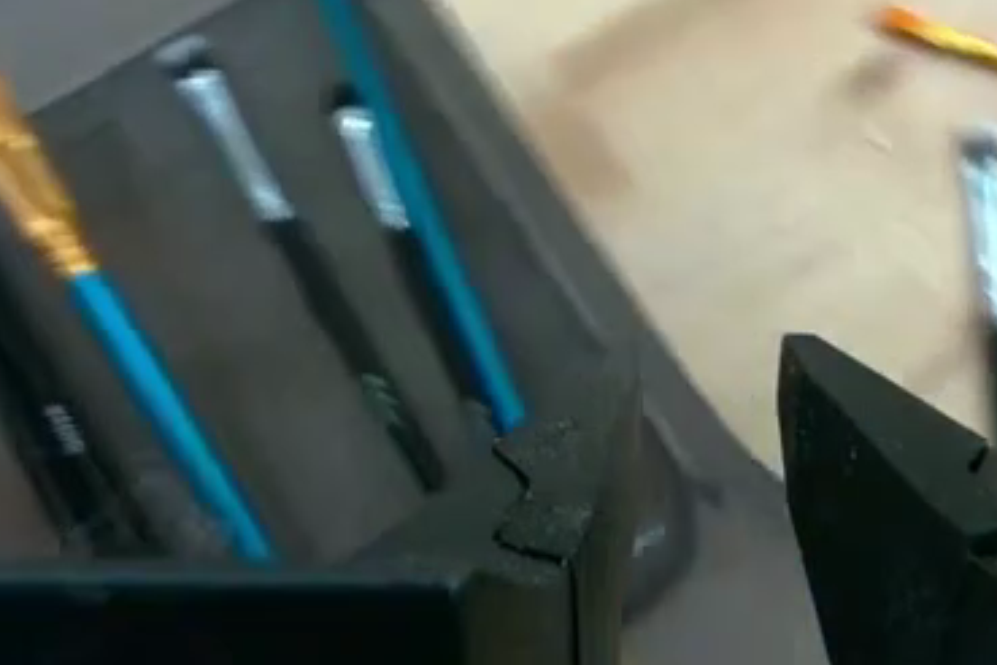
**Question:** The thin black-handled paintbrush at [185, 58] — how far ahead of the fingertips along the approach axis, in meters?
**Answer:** 0.114 meters

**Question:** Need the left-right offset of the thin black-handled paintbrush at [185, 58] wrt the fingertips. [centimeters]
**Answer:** left: 11.8 centimeters

